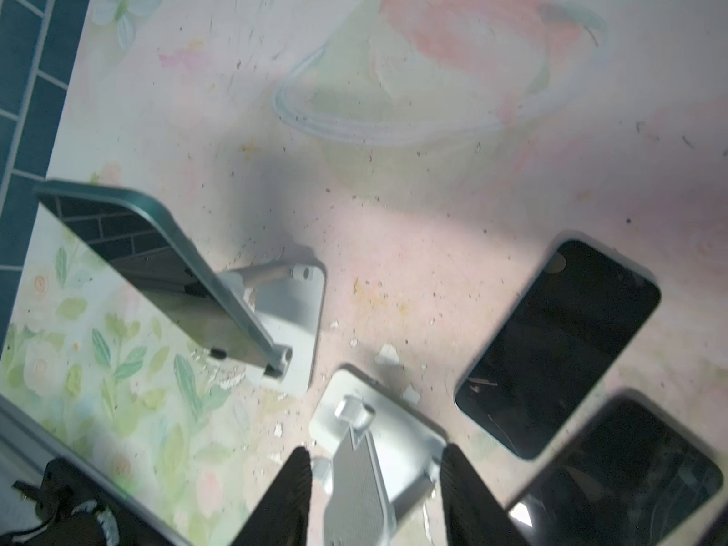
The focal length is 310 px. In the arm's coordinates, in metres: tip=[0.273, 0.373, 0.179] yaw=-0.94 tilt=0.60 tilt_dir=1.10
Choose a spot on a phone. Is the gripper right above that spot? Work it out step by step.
Phone: at (587, 304)
Where the gripper would land: (429, 364)
Error right in the image ≈ 0.112 m
Error up in the image ≈ 0.046 m
Image right, in the arm's axes = (cos(yaw), sin(yaw)) = (cos(-0.94), sin(-0.94)) = (0.590, -0.808)
Image up, in the arm's axes = (-sin(yaw), cos(yaw)) = (0.808, 0.590)
Move = error right · image right + error up · image up = 0.112 · (0.590, -0.808) + 0.046 · (0.808, 0.590) = (0.103, -0.063) m
Goal = tip + move = (0.273, 0.373) + (0.103, -0.063) = (0.376, 0.310) m
Length of the move = √(0.103² + (-0.063)²) = 0.121 m
Lined up (within 0.02 m)? 0.121 ≥ 0.02, so no
